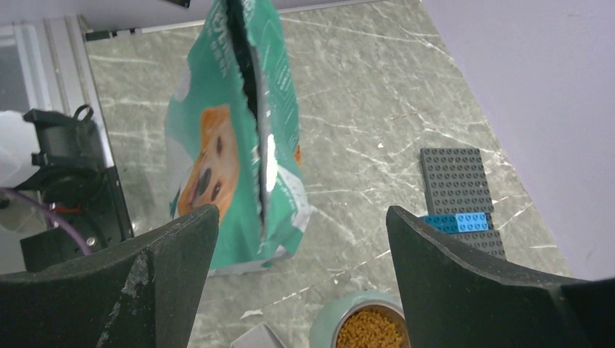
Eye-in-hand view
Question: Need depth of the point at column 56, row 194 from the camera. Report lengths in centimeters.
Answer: 35.8

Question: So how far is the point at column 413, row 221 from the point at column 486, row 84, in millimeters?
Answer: 669

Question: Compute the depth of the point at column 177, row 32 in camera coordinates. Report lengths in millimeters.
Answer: 564

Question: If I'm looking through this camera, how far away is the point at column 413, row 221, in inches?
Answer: 4.6

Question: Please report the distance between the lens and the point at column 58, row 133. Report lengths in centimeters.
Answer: 33.6

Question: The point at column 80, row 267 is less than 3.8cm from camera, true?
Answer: no

